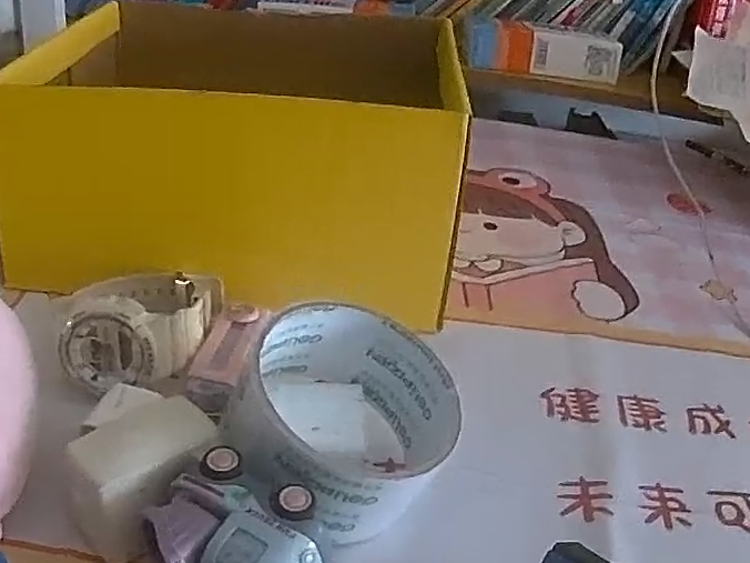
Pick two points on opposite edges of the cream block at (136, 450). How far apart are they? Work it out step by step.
Real size: about 5.9 cm
Opposite edges: (84, 535), (170, 396)
Size in pixels = sqrt((170 - 84)^2 + (535 - 396)^2) = 163 px
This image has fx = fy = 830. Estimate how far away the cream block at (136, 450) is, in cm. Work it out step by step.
Depth = focal length * real size / size in pixels = 830 * 5.9 / 163 = 30.0 cm
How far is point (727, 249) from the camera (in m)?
0.516
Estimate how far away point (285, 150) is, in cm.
37.0
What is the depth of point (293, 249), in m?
0.400
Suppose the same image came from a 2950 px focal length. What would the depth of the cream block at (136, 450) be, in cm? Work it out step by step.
Depth = focal length * real size / size in pixels = 2950 * 5.9 / 163 = 106.8 cm
